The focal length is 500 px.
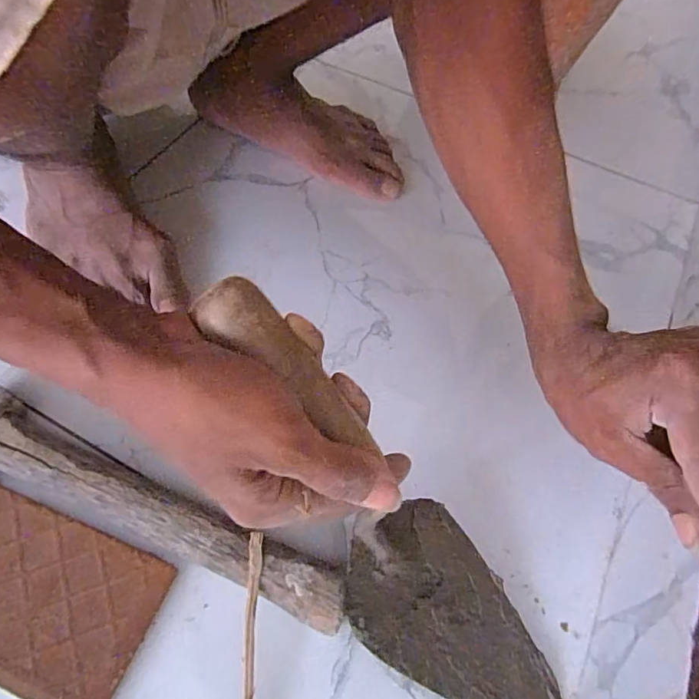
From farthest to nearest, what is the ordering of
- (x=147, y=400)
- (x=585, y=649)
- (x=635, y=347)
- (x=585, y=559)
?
1. (x=585, y=559)
2. (x=585, y=649)
3. (x=635, y=347)
4. (x=147, y=400)

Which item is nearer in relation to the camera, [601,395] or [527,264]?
[601,395]

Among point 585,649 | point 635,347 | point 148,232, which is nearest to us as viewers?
point 635,347

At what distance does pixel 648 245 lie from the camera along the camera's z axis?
0.489m

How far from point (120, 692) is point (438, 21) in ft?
1.329

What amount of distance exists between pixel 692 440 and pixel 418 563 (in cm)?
15.2

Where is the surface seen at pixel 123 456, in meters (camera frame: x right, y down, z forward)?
(-0.157, 0.074, 0.334)

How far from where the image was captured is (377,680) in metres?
0.279

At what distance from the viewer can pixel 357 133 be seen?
1.669 ft

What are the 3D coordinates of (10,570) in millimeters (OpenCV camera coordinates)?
(-200, 130, 279)

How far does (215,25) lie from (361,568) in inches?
13.82

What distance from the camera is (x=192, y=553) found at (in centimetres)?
28.5

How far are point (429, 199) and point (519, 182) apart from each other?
20.6cm

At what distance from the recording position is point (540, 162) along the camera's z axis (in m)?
0.307

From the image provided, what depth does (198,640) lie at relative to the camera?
0.280 m

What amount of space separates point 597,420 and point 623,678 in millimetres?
132

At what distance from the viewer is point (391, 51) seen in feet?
2.126

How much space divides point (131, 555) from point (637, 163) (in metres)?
0.620

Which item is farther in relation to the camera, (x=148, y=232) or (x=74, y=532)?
(x=148, y=232)

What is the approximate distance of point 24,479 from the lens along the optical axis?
29.9 centimetres

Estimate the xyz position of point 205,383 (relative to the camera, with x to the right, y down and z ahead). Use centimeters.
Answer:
(-5.5, 1.3, 18.7)

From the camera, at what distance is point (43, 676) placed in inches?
9.96
